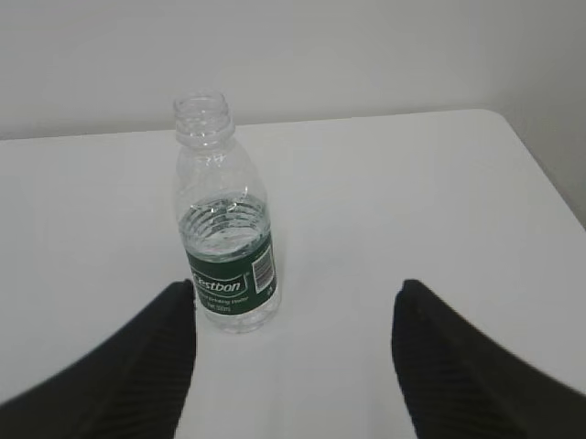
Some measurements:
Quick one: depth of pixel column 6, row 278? 37.8 centimeters
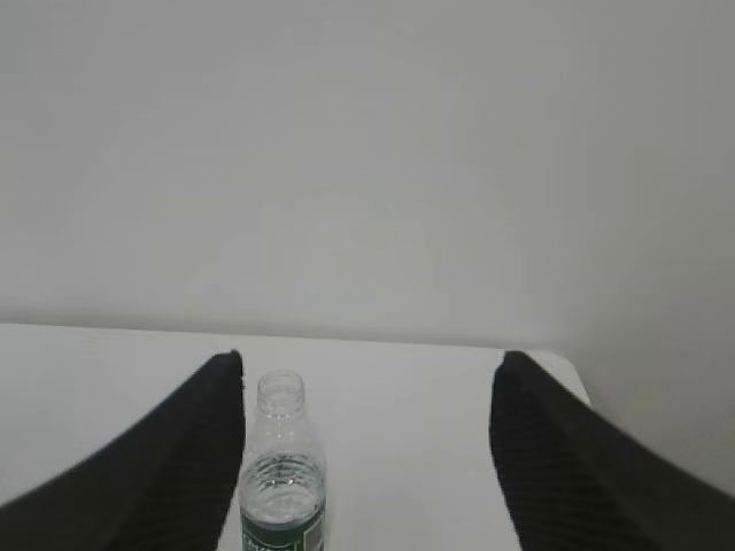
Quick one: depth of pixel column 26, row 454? 49.8 centimeters
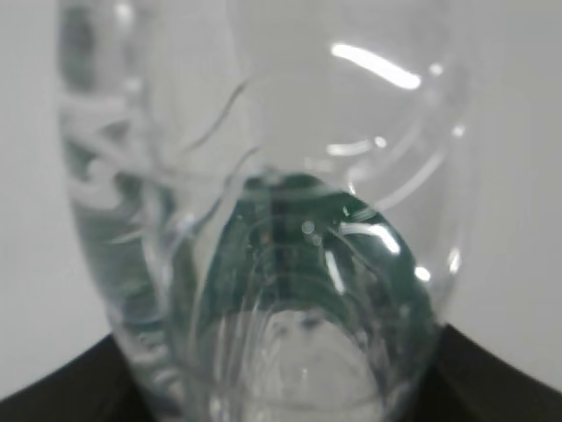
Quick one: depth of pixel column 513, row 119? 24.2 centimeters
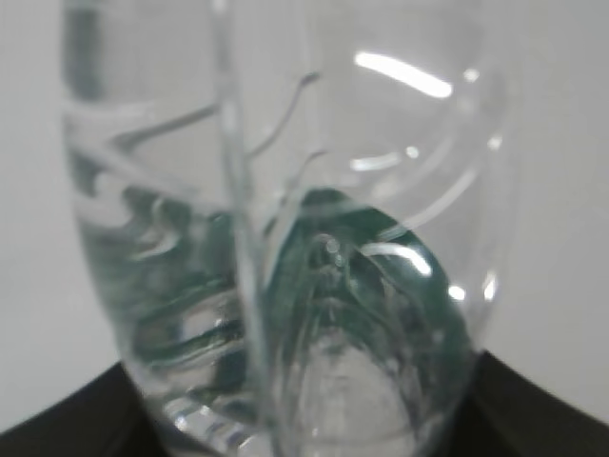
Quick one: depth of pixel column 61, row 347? 28.3 centimeters
